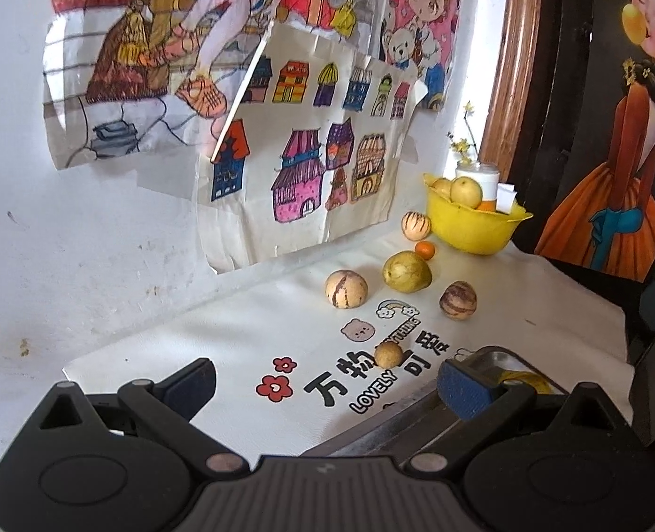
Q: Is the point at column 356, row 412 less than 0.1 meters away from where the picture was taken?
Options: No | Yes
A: No
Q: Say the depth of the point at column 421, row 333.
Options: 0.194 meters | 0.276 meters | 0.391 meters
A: 0.391 meters
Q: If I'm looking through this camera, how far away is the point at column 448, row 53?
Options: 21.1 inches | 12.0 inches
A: 21.1 inches
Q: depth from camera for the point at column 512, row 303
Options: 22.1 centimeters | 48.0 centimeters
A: 48.0 centimeters
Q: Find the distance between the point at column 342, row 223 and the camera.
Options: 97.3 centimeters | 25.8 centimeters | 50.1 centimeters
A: 50.1 centimeters
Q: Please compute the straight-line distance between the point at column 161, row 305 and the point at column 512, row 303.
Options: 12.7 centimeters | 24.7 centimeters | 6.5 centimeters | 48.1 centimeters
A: 48.1 centimeters
